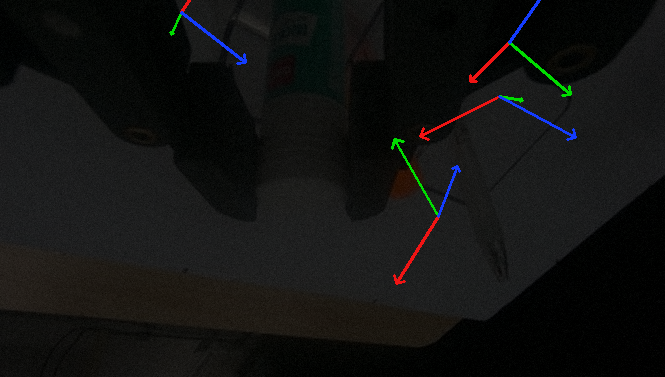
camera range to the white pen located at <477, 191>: 0.16 meters
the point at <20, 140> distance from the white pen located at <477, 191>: 0.24 meters
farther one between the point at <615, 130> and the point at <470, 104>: The point at <615, 130>
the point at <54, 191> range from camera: 0.22 meters
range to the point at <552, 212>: 0.37 meters
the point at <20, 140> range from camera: 0.20 meters
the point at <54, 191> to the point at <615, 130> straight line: 0.44 meters
